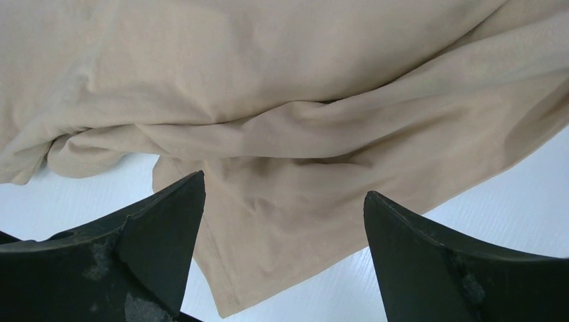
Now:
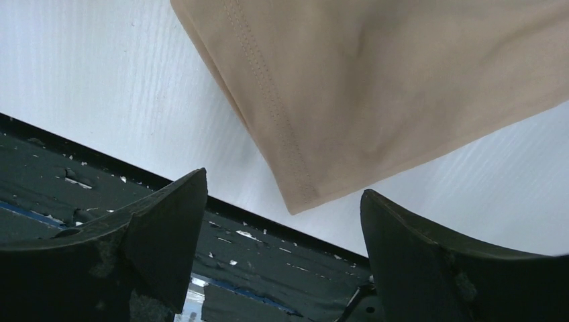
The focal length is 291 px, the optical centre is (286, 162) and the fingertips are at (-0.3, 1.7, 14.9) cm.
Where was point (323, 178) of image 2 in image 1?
[241, 291]
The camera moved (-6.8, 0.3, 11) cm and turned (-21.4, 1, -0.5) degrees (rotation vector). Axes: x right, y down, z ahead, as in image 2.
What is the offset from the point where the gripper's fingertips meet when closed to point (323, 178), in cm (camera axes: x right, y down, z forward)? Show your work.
Same point in image 1: (241, 291)
Lens distortion: small
Corrected for the turn = (241, 291) rotated by (21.4, -1, 0.5) degrees = (239, 175)
Parallax in x = 239 − 323 = -84 px
Pixels from centre = 239 − 286 = -47 px
Depth = (focal length × move right − pixels from centre × move ahead) / parallax = (291 × (-6.8) − (-47) × 11) / (-84) = (-1978.8 − (-517)) / (-84) = -1461.8 / (-84) = 17.4 cm
Right of the camera = (x − centre x) × depth / focal length = (323 − 286) × 17.4 / 291 = 2.2 cm
Down from the camera = (y − centre y) × depth / focal length = (178 − 162) × 17.4 / 291 = 1.0 cm
From the fingertips = (right, down, depth) − fingertips = (2.2, 1.0, 17.4) − (-0.3, 1.7, 14.9) = (2.5, -0.7, 2.5) cm
Would the fingertips close on that exact spot? no
